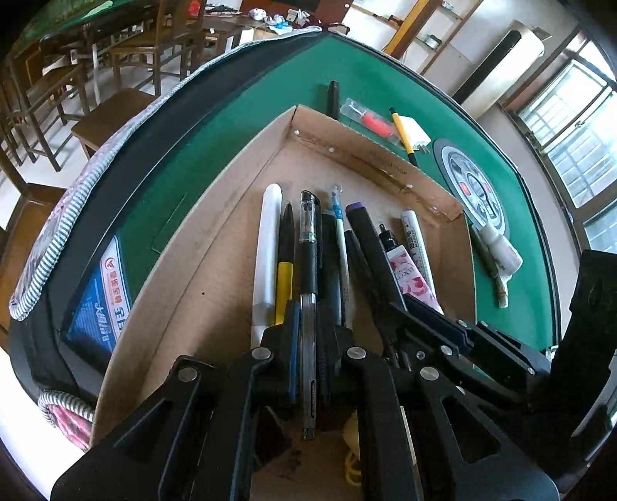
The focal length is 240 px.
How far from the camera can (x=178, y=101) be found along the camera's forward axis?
0.17 metres

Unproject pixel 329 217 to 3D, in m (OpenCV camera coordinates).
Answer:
(0.016, -0.024, 0.163)

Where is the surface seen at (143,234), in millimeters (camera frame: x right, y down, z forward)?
(-106, -12, 129)

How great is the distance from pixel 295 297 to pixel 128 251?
11.1 cm

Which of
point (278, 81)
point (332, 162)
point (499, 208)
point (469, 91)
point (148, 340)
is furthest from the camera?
point (469, 91)

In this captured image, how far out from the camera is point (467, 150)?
0.39 m

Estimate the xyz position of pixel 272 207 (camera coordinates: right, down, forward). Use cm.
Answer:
(-2.1, -2.9, 14.9)

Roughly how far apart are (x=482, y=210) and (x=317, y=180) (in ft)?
0.99

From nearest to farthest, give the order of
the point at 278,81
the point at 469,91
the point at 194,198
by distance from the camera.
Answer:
the point at 194,198, the point at 278,81, the point at 469,91

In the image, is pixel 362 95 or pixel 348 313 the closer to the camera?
pixel 348 313

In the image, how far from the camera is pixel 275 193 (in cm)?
15.4

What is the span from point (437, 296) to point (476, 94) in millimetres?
2162

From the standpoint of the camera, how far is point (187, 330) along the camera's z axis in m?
0.11

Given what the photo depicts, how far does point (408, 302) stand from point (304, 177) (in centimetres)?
12.4

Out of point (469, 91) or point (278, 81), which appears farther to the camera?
point (469, 91)

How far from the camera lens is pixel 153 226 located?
134 millimetres

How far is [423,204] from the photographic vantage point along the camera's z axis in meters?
0.22

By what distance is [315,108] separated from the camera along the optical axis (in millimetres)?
242

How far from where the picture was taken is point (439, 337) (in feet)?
0.33

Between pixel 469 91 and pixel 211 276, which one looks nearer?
pixel 211 276

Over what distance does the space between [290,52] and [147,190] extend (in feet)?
1.14

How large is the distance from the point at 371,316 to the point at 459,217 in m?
0.15

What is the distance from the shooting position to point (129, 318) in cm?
7.3
